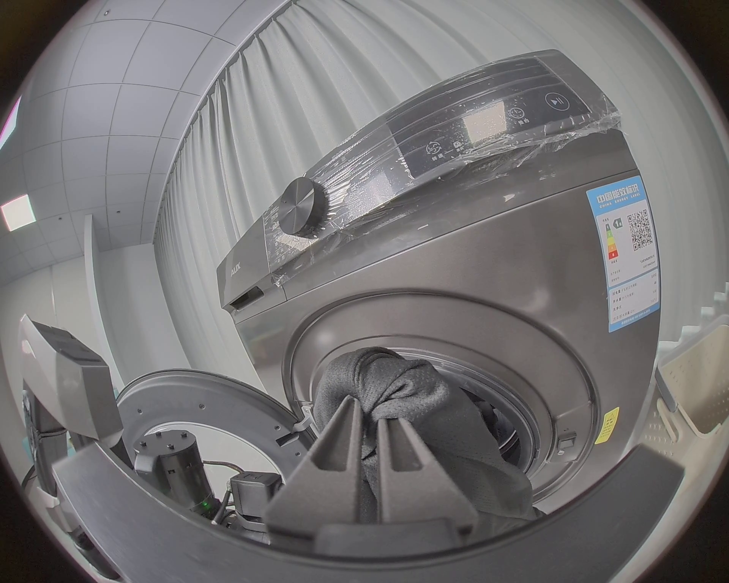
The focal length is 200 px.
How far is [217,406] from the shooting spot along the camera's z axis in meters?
0.24

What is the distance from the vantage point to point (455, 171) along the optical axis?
0.12 m

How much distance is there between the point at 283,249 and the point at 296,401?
279mm

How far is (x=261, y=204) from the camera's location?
91.6cm

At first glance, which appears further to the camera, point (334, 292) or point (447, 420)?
point (334, 292)

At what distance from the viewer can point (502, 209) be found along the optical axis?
0.12 meters

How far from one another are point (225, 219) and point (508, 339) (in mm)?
1511

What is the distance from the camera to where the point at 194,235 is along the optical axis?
4.702 ft

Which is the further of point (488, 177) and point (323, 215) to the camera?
point (323, 215)

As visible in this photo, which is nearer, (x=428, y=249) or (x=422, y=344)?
(x=428, y=249)

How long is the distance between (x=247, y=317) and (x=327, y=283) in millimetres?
205

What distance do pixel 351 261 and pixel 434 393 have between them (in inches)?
5.39

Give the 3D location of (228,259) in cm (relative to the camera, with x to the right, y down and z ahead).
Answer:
(-24.7, -5.7, 30.9)

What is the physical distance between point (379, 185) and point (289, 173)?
3.010ft

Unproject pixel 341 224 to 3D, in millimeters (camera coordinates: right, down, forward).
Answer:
(-20, -58, 168)

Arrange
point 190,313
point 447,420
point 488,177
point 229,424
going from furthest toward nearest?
1. point 190,313
2. point 229,424
3. point 488,177
4. point 447,420

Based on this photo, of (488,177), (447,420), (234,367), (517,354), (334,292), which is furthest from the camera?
(234,367)

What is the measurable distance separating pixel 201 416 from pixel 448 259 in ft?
1.34

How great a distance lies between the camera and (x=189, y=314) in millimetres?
1874

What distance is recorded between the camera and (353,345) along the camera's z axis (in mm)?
224

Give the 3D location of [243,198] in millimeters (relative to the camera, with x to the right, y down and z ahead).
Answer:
(-723, -550, 997)

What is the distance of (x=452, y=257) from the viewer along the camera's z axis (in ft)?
0.46

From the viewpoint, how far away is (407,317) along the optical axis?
0.18 meters
